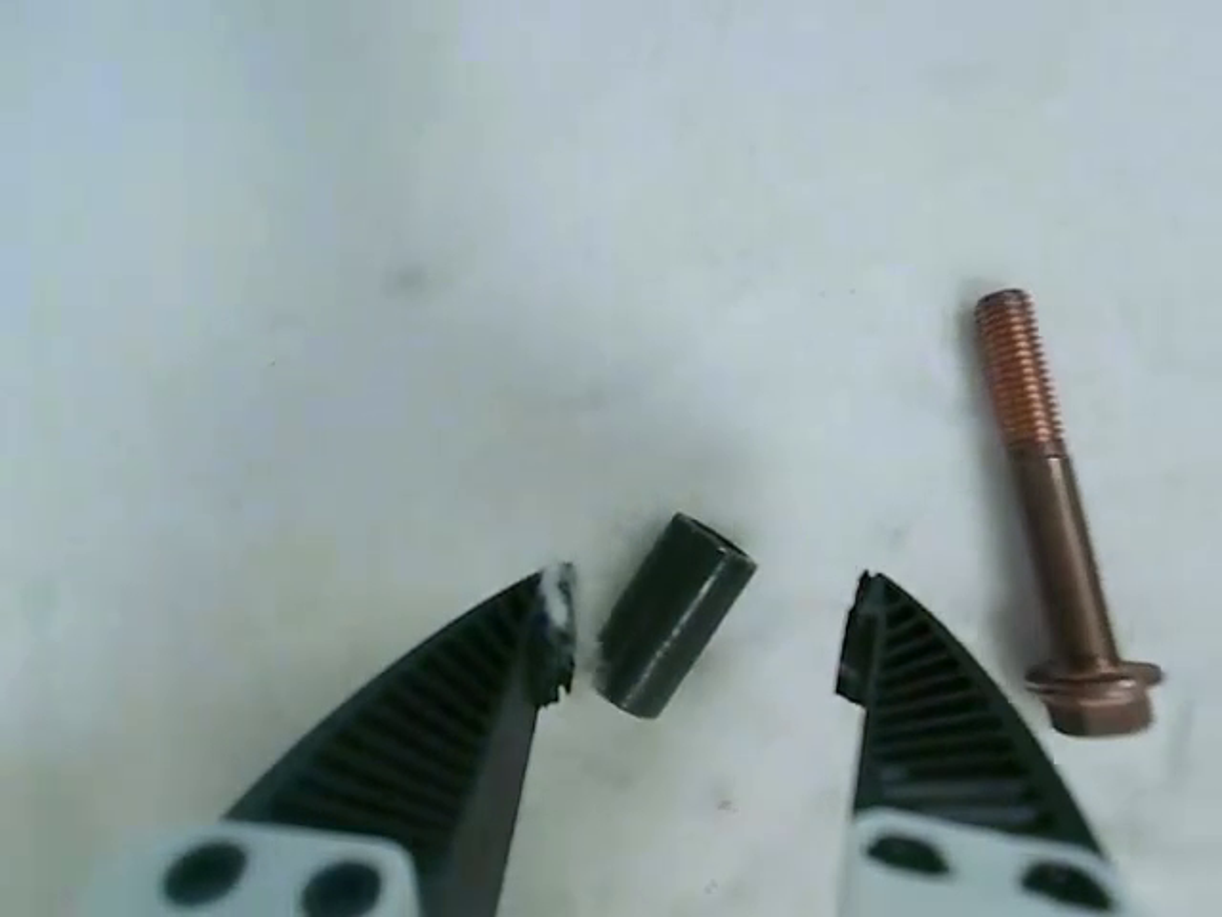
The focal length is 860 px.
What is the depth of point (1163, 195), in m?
0.16
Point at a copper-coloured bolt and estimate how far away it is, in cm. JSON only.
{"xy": [1060, 518], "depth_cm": 15.5}
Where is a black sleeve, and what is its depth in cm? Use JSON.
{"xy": [673, 616], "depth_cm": 15.9}
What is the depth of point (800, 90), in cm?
17.1
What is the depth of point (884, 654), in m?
0.11
